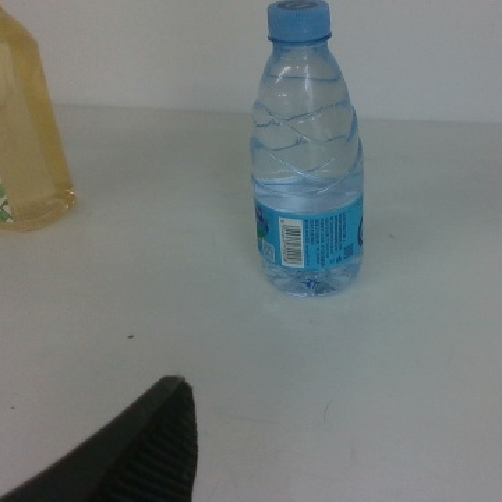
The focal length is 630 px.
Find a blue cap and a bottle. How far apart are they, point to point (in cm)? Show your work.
Blue cap: at (289, 21), depth ≈ 31.0 cm
Bottle: at (304, 138), depth ≈ 33.0 cm
Gap in the image plane ≈ 5.4 cm
Depth gap = 33.0 - 31.0 = 2.0 cm
Distance = sqrt(gap in the image plane^2 + depth gap^2) = sqrt(5.4^2 + 2.0^2) = 5.8 cm
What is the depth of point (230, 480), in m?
0.28
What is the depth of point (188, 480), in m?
0.11
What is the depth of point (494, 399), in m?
0.32
